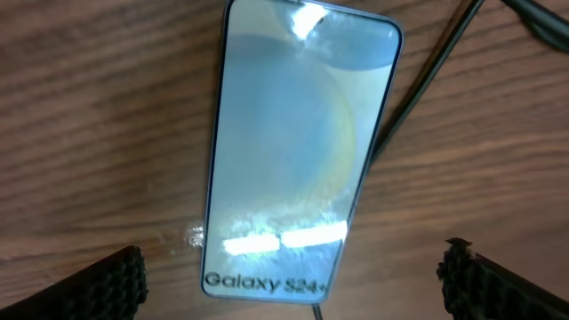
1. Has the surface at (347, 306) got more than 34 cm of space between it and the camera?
no
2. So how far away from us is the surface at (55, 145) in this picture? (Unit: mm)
131 mm
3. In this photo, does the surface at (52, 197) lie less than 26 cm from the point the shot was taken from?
yes
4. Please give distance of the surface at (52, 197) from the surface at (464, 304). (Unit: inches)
7.0 in
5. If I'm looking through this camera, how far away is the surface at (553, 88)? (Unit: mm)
154 mm
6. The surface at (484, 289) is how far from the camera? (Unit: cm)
7.4 cm
